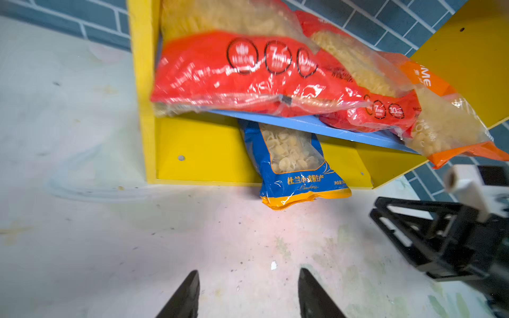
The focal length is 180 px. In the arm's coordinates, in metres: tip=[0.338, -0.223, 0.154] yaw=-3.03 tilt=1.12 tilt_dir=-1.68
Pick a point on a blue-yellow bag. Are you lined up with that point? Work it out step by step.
Blue-yellow bag: at (294, 165)
Where the gripper would land if it went straight down: (193, 294)
Offset right in the picture ≈ 0.123 m
Offset up in the picture ≈ 0.162 m
Picture right, in the arm's axes = (cos(yaw), sin(yaw)) = (cos(-3.03), sin(-3.03)) = (-0.994, -0.111)
Picture up, in the arm's axes = (-sin(yaw), cos(yaw)) = (0.111, -0.994)
Move = offset right · picture right + offset up · picture up = 0.123 · (-0.994, -0.111) + 0.162 · (0.111, -0.994) = (-0.104, -0.175) m
Goal = tip + move = (0.338, -0.223) + (-0.104, -0.175) = (0.234, -0.398) m
Distance to move = √((-0.104)² + (-0.175)²) = 0.204 m
Lined up (within 0.02 m)? 0.204 ≥ 0.02, so no
